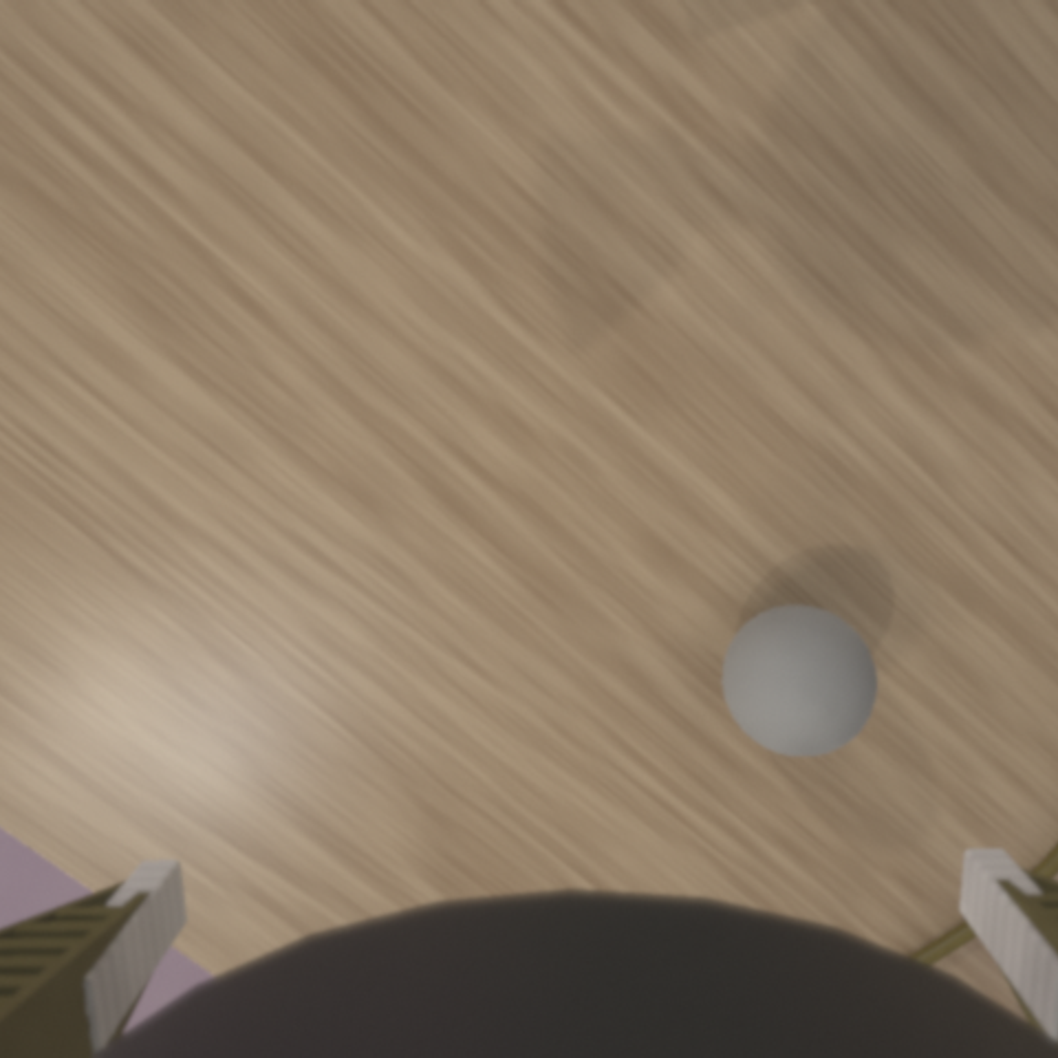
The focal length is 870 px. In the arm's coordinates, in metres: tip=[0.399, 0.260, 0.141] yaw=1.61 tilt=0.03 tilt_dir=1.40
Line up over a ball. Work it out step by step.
Ball: at (799, 679)
Where the gripper would land: (550, 597)
Gap right in the image: about 0.061 m
Gap up in the image: about -0.011 m
Image right, in the arm's axes = (cos(yaw), sin(yaw)) = (cos(1.61), sin(1.61)) = (-0.039, 0.999)
Image up, in the arm's axes = (-sin(yaw), cos(yaw)) = (-0.999, -0.039)
Move = gap right * image right + gap up * image up = 0.061 * (-0.039, 0.999) + (-0.011) * (-0.999, -0.039) = (0.009, 0.061) m
Goal = tip + move = (0.399, 0.260) + (0.009, 0.061) = (0.408, 0.321) m
Distance to move = sqrt(0.009^2 + 0.061^2) = 0.062 m
Lined up before the move (within 0.02 m)? 0.062 >= 0.02, so no
